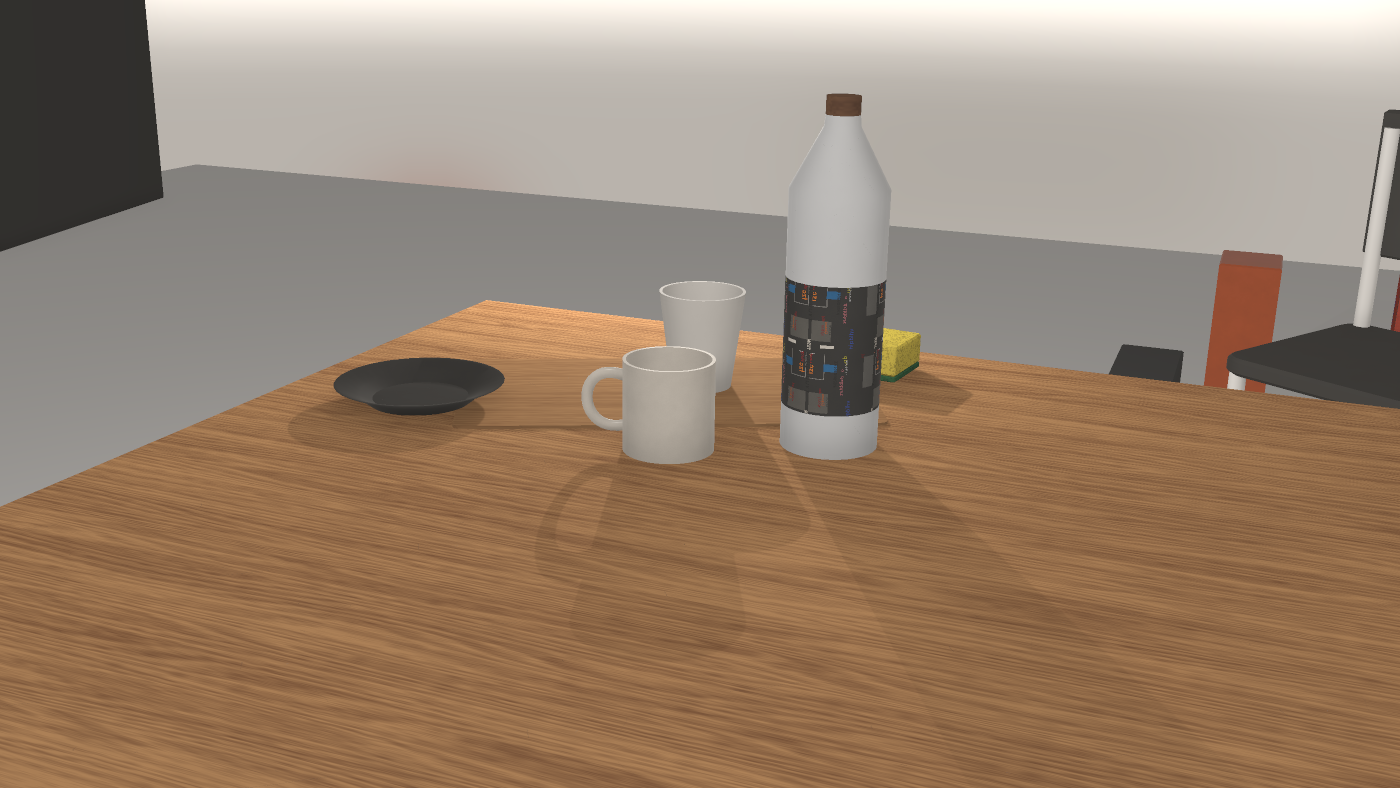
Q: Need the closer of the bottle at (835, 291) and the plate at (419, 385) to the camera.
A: bottle
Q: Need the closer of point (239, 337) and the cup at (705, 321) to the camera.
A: cup at (705, 321)
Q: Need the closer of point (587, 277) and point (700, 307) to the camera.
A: point (700, 307)
